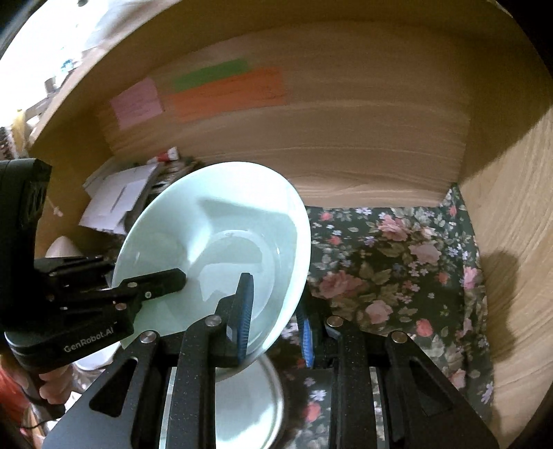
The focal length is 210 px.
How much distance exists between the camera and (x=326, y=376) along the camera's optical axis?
0.618ft

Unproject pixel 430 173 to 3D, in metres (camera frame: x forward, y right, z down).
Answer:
(0.296, 0.287, -0.099)

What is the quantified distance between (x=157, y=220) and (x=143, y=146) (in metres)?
0.359

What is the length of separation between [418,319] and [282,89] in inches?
14.95

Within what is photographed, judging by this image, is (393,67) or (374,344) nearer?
(374,344)

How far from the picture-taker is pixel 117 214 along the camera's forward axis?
0.291 m

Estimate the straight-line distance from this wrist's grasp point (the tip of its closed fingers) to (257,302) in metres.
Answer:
0.019

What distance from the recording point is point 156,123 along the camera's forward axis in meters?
0.355

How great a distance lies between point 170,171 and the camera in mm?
363

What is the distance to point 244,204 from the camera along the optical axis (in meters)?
0.157

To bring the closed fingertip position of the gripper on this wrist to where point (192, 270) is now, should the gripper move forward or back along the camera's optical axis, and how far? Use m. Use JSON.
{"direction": "forward", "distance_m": 0.041}

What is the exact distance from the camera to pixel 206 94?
30.0cm

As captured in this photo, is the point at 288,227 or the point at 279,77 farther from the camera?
the point at 279,77

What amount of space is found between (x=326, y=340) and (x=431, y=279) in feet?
0.912

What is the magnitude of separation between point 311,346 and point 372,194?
0.360 meters

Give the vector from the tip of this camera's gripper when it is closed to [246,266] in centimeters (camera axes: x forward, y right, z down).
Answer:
(2.4, -1.8, -0.9)

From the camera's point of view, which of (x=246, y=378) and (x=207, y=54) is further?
(x=207, y=54)

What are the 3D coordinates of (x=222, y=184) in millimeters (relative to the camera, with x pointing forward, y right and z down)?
(156, -36, -33)

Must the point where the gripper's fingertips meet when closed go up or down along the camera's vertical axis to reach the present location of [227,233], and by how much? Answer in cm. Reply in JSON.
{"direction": "up", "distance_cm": 3.2}

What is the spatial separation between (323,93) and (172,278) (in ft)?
1.010

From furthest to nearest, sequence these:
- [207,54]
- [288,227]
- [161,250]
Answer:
[207,54] → [161,250] → [288,227]

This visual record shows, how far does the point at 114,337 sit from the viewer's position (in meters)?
0.081

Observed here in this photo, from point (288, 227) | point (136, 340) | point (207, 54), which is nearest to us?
point (136, 340)

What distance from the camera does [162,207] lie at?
6.36 inches

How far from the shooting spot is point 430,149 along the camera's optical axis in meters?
0.266

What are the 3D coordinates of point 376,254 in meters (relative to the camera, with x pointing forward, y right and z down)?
(0.303, 0.166, 0.040)

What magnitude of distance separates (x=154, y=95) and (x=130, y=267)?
13.80 inches
